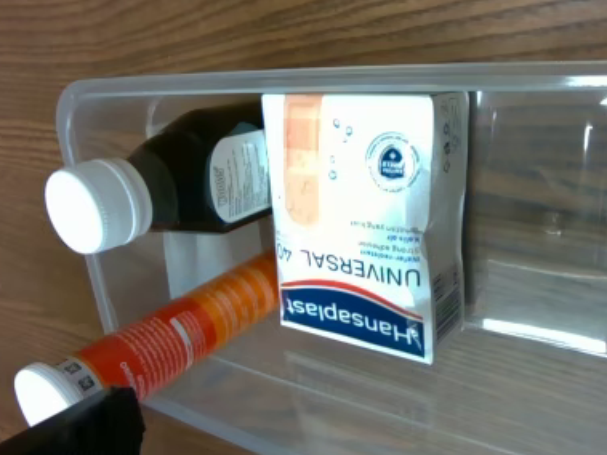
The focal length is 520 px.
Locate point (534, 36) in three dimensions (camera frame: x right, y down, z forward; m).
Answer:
(0.087, -0.073, 0.185)

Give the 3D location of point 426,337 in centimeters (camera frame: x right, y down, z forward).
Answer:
(4.9, 4.4, 20.2)

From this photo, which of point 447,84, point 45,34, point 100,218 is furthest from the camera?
point 45,34

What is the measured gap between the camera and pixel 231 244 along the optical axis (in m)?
0.26

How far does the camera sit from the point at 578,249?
7.77 inches

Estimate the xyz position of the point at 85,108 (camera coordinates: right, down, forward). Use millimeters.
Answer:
(-75, -42, 194)

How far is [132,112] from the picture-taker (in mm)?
217

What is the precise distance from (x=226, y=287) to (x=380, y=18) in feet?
0.44

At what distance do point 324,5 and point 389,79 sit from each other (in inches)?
1.96

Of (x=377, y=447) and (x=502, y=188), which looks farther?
(x=377, y=447)

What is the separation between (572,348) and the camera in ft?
0.69

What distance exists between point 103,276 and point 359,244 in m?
0.10

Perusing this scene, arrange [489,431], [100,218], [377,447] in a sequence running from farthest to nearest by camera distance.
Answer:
[377,447]
[489,431]
[100,218]

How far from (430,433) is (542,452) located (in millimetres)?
59

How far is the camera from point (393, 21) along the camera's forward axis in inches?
8.55

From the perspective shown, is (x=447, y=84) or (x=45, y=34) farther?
(x=45, y=34)

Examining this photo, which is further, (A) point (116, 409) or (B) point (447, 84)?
(B) point (447, 84)

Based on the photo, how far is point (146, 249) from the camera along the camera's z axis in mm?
237

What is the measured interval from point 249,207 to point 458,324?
0.347 ft

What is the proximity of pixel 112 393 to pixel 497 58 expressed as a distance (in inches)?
6.96

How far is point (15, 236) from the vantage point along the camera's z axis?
46.6 cm

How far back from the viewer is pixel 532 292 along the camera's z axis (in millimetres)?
215

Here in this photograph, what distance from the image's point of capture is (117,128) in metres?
0.21
